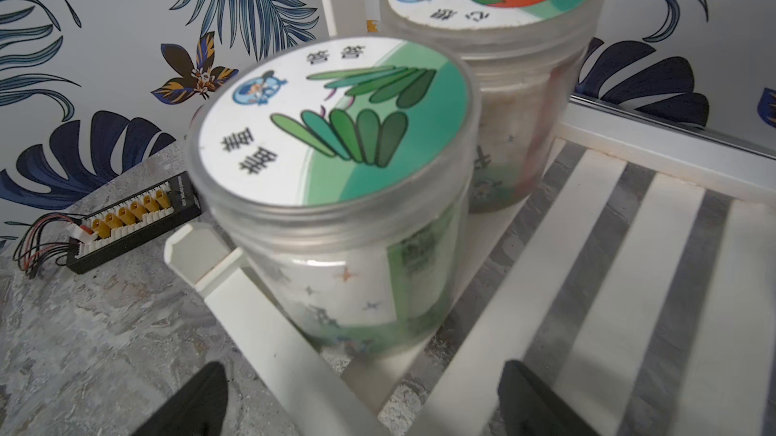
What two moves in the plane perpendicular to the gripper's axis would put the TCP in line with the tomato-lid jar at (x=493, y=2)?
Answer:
Right: 0.045 meters; up: 0.095 meters.
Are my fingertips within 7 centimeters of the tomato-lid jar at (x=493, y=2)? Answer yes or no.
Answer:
No.
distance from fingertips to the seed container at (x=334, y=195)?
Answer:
Roughly 0.057 meters.
